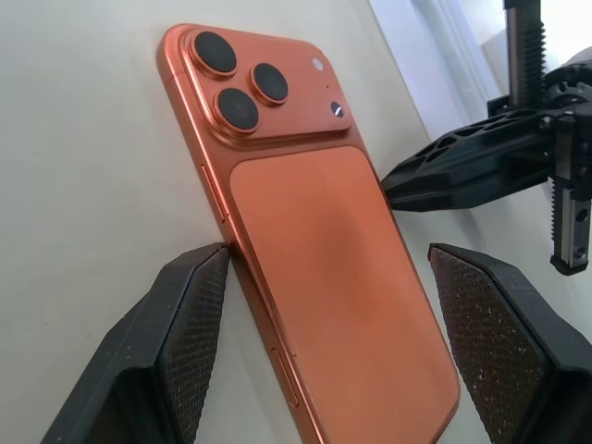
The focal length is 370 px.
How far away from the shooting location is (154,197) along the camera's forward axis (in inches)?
3.73

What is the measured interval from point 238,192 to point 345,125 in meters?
0.06

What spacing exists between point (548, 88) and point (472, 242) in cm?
8.9

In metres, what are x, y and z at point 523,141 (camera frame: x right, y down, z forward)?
(0.095, -0.035, 0.151)

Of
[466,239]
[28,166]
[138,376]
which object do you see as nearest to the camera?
[138,376]

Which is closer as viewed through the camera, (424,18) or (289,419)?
(289,419)

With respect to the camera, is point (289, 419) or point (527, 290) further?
point (289, 419)

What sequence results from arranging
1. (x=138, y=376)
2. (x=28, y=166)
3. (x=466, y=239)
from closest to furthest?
(x=138, y=376), (x=28, y=166), (x=466, y=239)

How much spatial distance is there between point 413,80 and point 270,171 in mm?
154

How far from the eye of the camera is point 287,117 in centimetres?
12.3

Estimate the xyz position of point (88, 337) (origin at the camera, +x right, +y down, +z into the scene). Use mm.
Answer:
(-45, 24, 78)

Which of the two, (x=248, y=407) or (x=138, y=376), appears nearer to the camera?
(x=138, y=376)

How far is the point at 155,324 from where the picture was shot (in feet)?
0.21

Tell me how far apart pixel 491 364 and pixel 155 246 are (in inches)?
3.12

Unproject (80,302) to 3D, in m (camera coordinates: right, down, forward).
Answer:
(-0.047, 0.017, 0.079)

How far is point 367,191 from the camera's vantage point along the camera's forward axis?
0.15 metres

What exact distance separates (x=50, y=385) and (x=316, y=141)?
0.10 meters

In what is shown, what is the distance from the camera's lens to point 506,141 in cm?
15.1

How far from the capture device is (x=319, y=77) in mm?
144

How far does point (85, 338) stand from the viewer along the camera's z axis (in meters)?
0.08

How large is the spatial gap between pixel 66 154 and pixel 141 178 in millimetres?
17

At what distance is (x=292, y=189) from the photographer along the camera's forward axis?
117 mm

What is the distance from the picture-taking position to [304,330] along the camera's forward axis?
0.335 feet
